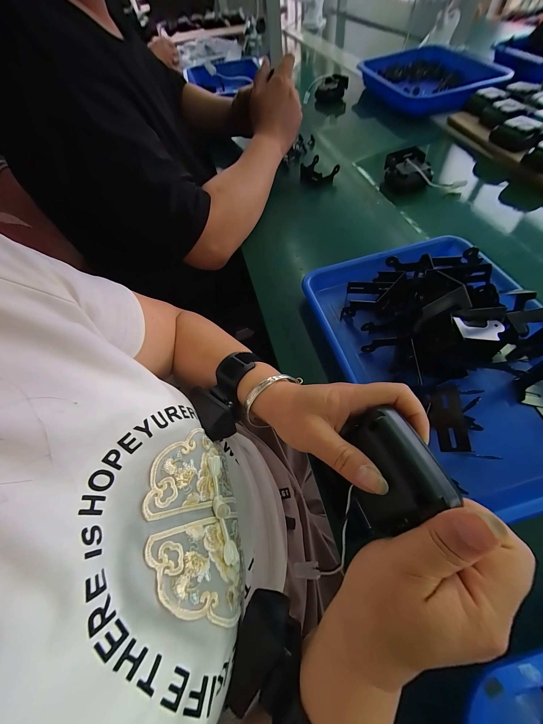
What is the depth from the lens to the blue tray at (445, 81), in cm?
65.7
